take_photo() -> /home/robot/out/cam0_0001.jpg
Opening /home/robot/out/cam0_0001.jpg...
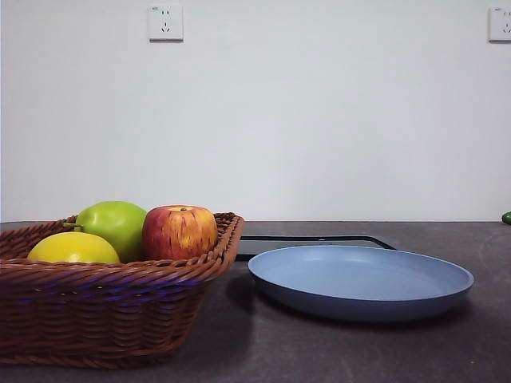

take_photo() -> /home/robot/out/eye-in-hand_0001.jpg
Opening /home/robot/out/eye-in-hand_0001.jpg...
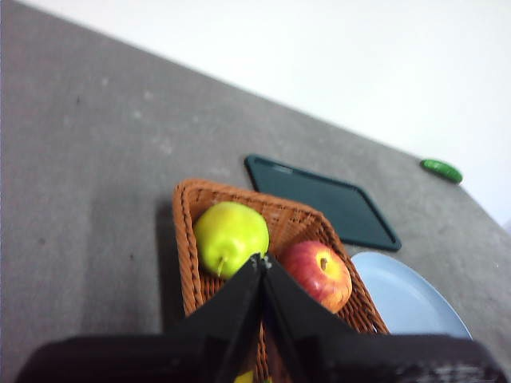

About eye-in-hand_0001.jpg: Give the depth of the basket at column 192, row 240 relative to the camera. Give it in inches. Looks like 12 inches.
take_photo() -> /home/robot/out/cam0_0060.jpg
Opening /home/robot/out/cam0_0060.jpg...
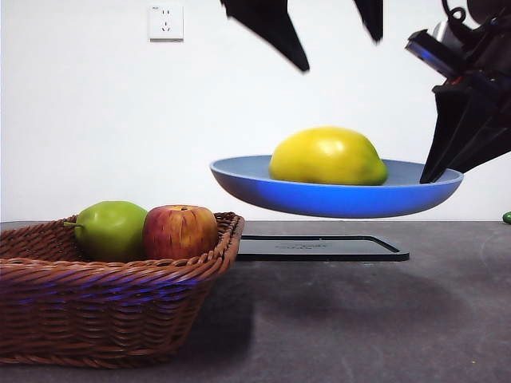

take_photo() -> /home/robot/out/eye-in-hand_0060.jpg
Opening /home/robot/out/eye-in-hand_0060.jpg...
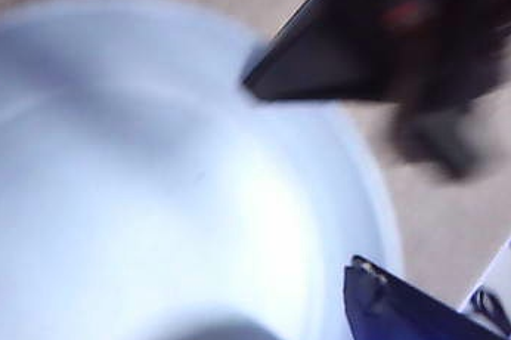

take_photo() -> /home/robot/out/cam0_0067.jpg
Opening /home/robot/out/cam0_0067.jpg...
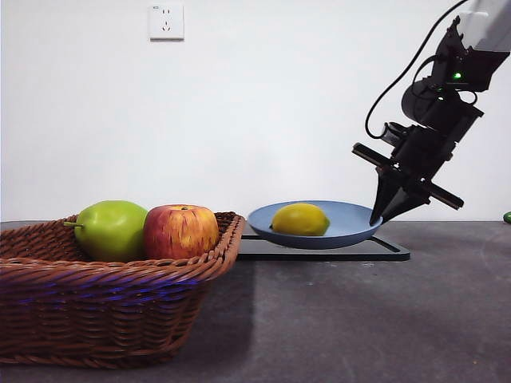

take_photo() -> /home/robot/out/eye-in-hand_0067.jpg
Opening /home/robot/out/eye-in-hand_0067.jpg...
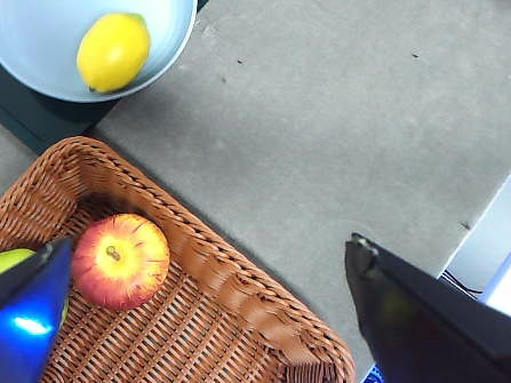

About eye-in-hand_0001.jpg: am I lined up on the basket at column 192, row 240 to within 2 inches Nope
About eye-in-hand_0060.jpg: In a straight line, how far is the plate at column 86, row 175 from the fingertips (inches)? My estimate: 8 inches.
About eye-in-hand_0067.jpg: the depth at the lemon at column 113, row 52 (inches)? The depth is 18 inches.
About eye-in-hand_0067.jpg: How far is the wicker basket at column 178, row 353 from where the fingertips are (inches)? 13 inches.
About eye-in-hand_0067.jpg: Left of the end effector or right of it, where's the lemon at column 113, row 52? The answer is left.
